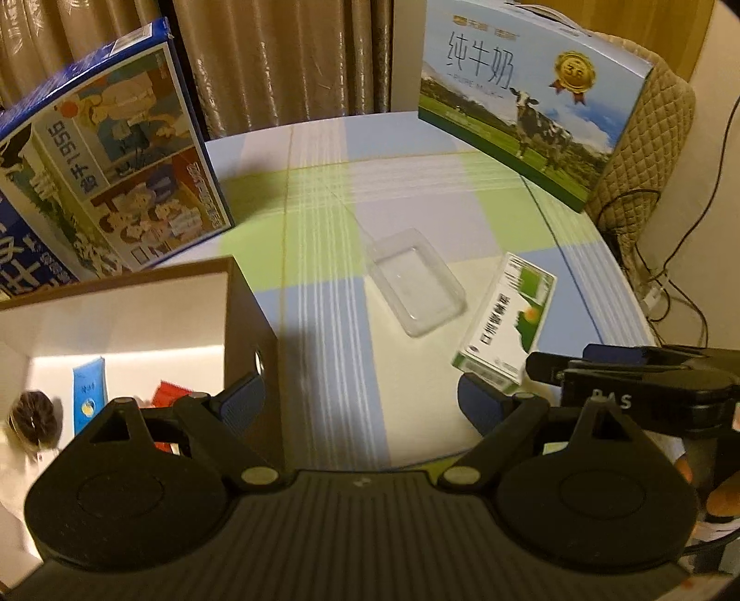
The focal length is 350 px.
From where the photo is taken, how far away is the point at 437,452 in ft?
0.778

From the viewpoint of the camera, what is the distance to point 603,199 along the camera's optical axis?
22.84 inches

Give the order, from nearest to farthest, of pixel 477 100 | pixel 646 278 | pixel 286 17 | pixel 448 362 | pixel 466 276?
pixel 448 362, pixel 466 276, pixel 477 100, pixel 646 278, pixel 286 17

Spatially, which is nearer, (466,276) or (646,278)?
(466,276)

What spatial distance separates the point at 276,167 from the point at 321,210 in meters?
0.104

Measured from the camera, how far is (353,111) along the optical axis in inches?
50.10

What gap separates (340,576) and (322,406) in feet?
0.747

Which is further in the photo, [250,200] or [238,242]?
[250,200]

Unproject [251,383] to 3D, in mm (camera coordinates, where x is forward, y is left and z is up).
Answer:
(121, 41, -34)

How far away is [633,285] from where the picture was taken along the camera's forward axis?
680 mm

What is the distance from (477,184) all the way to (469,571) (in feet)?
1.345

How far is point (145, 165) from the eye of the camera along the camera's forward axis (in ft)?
0.780

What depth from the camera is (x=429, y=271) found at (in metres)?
0.322

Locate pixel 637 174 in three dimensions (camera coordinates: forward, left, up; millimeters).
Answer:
(524, -582, 251)

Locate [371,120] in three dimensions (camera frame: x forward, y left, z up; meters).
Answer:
(0.461, -0.014, 0.252)

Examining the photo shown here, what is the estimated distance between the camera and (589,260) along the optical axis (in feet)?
1.071

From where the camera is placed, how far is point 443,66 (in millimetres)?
367

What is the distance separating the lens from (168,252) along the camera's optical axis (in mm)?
326

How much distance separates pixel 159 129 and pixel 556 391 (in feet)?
1.303

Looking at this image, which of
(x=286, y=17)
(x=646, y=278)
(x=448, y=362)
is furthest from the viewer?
(x=286, y=17)

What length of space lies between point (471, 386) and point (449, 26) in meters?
0.411

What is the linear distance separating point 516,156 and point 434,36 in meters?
0.188

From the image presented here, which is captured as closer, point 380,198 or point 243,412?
point 243,412
